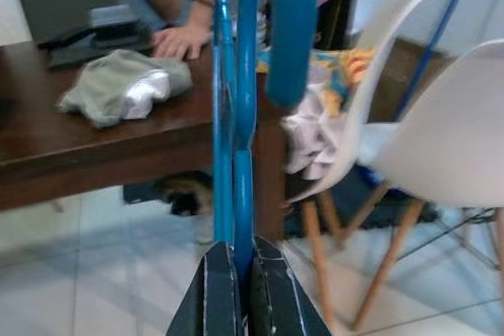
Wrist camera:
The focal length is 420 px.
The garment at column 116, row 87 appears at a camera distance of 0.52 meters.
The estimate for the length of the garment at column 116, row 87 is 0.17 meters.
